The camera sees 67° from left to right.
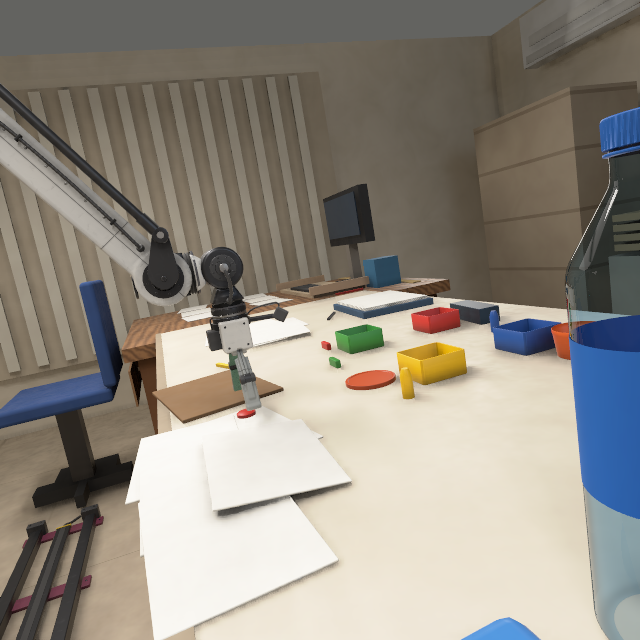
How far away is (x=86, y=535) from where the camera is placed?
1978 mm

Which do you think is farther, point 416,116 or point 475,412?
point 416,116

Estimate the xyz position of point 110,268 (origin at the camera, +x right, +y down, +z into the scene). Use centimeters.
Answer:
(-159.7, -39.3, 368.3)

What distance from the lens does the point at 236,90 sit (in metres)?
3.885

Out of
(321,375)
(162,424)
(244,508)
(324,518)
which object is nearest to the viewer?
(324,518)

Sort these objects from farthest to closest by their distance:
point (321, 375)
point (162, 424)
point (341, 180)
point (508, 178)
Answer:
point (341, 180)
point (508, 178)
point (321, 375)
point (162, 424)

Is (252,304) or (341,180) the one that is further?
(341,180)

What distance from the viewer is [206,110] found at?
3.797m

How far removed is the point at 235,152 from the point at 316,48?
1184 millimetres

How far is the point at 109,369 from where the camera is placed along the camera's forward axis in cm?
225.0

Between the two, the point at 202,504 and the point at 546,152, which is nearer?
the point at 202,504

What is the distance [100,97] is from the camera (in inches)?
140.83

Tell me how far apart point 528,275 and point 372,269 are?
1742 millimetres

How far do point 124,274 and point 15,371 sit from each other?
41.43 inches

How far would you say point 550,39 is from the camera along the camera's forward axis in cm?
380.4

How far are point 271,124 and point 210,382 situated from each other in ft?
10.923

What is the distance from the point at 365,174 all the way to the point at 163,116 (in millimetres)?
1762

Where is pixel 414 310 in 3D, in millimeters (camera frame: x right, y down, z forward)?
(340, -34, 1740)

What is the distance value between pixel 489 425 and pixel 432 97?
4.498m

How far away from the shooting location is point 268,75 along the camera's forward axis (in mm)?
3954

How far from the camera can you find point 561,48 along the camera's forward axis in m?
3.729

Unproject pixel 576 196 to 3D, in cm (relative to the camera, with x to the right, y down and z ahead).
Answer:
(172.4, -83.0, 324.7)

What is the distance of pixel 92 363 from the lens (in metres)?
3.790
